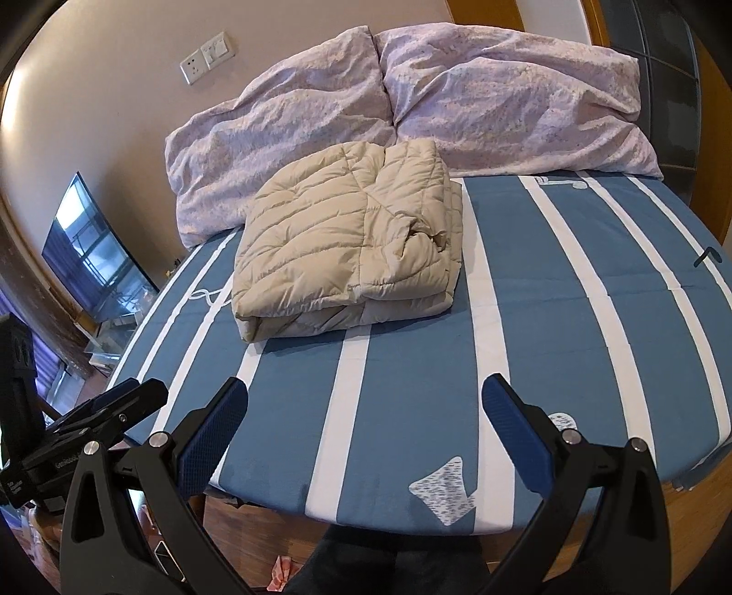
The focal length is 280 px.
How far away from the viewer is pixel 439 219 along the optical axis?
0.277 m

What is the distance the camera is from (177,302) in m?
0.492

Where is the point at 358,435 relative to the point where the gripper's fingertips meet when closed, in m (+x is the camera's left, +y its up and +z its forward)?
(0.006, -0.077, 0.085)

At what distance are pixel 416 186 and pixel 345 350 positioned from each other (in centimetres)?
19.5

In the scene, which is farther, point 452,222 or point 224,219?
point 224,219

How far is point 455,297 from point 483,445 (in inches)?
6.07

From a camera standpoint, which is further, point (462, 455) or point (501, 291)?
point (501, 291)

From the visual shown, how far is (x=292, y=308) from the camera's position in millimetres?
269

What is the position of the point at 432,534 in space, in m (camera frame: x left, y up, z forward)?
(-0.048, -0.168, 0.143)

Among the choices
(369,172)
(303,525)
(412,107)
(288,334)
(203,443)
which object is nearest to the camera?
(203,443)

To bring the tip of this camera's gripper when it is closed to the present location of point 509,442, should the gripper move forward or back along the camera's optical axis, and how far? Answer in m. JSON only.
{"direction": "back", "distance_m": 0.049}

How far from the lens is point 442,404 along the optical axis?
21.2 cm

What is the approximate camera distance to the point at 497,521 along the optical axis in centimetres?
13.2

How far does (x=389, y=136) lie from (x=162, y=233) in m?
0.938

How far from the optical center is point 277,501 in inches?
7.34

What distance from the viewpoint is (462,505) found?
149mm

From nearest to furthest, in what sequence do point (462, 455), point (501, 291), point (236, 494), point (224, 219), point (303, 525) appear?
1. point (462, 455)
2. point (236, 494)
3. point (501, 291)
4. point (224, 219)
5. point (303, 525)

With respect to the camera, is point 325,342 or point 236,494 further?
point 325,342

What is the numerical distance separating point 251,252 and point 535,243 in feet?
1.159

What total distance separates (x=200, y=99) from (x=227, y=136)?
8.93 inches

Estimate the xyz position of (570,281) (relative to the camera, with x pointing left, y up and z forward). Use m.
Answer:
(-0.221, 0.017, 0.245)

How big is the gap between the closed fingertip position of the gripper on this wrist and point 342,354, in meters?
0.153

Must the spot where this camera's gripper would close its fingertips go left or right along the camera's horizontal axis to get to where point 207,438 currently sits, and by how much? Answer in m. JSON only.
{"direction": "left", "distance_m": 0.052}

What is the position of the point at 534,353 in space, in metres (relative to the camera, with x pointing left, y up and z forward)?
(-0.148, -0.048, 0.212)

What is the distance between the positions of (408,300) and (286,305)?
11.8 centimetres

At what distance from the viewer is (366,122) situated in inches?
18.97

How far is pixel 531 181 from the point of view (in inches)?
15.65
